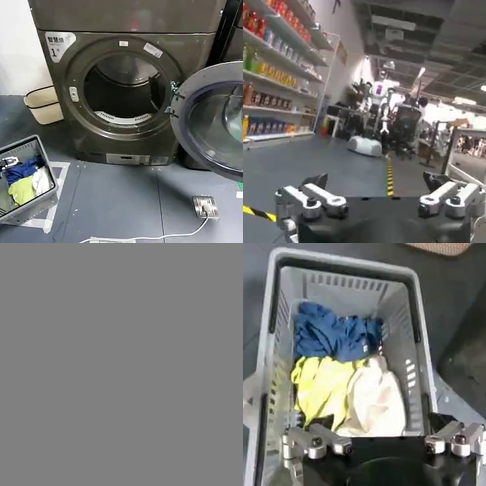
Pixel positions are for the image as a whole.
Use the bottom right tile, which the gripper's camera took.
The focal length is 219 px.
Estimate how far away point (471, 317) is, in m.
0.838
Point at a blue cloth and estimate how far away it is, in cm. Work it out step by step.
Position in the image: (330, 332)
Opposite edges: (295, 327), (382, 338)
Apparent size = √((382 - 295)² + (338 - 327)²) = 88 px
Real size ≈ 22.9 cm
Depth = focal length × real size / apparent size = 219 × 22.9 / 88 = 57.0 cm
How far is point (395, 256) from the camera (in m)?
0.838
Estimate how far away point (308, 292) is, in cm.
51.6
